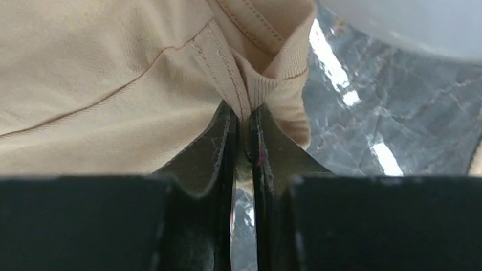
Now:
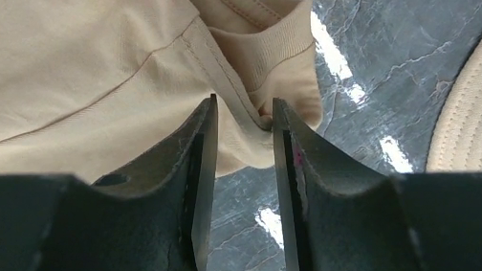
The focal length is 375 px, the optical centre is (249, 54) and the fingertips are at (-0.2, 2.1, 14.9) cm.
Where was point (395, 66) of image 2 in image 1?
[440, 90]
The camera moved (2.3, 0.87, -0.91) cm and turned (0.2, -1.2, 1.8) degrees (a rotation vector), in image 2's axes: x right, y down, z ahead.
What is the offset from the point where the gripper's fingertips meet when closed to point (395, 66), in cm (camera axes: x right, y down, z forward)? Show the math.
Match in image 1: (440, 90)
Lens distortion: small
With the camera's turn undone = (440, 90) rotated by (-0.2, 1.2, -1.8) degrees = (451, 86)
Disparity in x = 451 - 395 = 56 px
Pixels from centre = 451 - 249 = 202 px
Depth = (focal length · move right - pixels from centre · move ahead) / disparity = (375 · 2.3 - 202 · (-0.91)) / 56 = (862.5 - (-183.82)) / 56 = 1046.32 / 56 = 18.7 cm
Right of the camera = (x - centre x) · depth / focal length = (395 - 249) · 18.7 / 375 = 7.3 cm
Down from the camera = (y - centre y) · depth / focal length = (66 - 54) · 18.7 / 375 = 0.6 cm
From the fingertips = (right, down, depth) - fingertips = (7.3, 0.6, 18.7) - (-0.2, 2.1, 14.9) = (7.5, -1.5, 3.8) cm
Between the fingers? no
